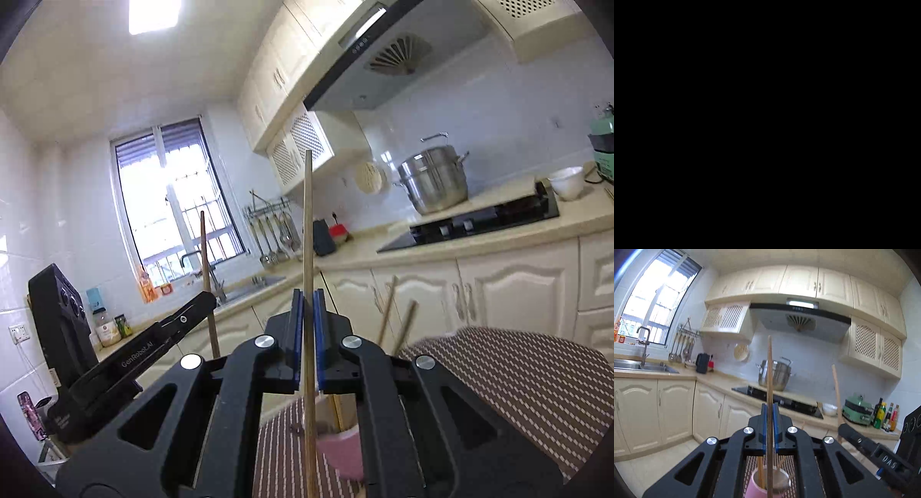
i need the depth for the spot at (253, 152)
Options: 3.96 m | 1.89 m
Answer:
1.89 m
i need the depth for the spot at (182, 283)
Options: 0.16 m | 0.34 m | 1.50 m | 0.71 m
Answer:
1.50 m
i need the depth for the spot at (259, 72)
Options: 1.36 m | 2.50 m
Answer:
1.36 m
